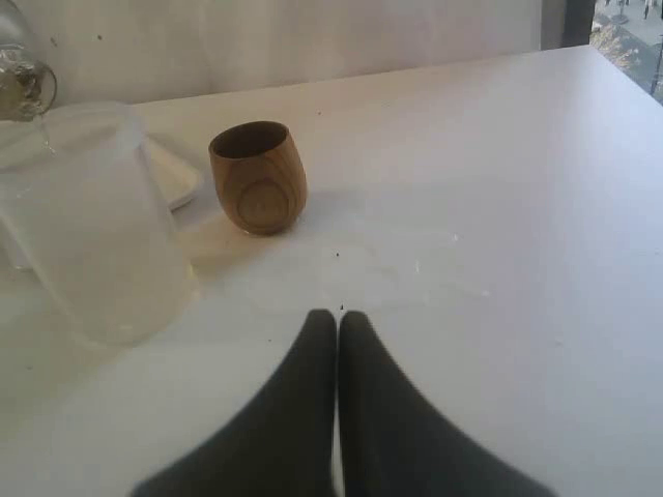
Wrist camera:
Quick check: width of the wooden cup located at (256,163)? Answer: 77 millimetres
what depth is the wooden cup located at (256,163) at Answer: 415 millimetres
